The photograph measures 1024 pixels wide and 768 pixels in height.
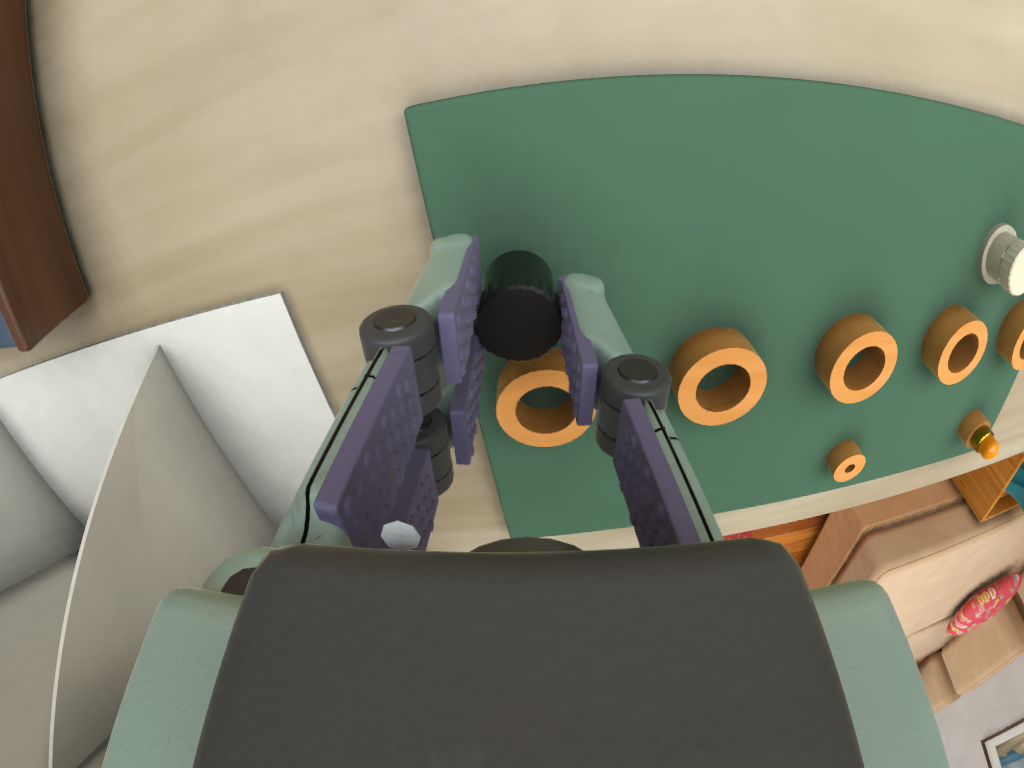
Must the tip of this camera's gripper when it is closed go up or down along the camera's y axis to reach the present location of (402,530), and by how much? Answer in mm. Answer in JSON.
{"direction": "down", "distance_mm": 23}

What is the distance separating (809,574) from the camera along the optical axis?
165.2 centimetres

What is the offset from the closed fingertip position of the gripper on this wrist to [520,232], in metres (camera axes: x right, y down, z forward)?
(0.001, -0.039, 0.032)

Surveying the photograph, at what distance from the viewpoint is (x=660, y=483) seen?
0.075 meters

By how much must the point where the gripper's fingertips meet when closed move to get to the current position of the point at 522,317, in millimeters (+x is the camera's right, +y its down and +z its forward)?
(1, -4, 1)

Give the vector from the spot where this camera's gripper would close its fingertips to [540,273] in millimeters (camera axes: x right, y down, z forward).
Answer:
(6, -18, 9)

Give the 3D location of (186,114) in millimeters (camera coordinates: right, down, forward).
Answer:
(-127, -105, 137)

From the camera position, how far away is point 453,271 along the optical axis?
110mm

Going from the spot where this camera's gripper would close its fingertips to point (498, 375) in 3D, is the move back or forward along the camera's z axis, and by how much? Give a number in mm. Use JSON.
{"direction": "forward", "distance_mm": 69}

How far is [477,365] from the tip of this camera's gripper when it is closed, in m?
0.015

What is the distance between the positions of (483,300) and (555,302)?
0.020 m

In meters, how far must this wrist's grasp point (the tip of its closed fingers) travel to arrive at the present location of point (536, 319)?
0.006

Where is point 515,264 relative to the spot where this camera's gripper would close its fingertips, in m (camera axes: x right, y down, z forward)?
(-0.001, -0.021, 0.010)

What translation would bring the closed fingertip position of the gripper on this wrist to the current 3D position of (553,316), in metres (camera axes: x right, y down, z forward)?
(0.009, -0.004, 0.000)

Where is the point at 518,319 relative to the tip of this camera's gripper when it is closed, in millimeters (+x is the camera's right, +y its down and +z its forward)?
(0, -3, 1)

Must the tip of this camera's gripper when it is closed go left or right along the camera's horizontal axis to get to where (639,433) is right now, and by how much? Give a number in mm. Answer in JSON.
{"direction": "right", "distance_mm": 21}

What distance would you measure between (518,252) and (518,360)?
3.6 cm

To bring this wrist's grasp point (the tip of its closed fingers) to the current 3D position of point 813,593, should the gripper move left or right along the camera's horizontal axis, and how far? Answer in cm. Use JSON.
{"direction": "right", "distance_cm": 2.9}

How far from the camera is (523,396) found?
0.208 metres

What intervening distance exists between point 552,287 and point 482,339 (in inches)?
1.05
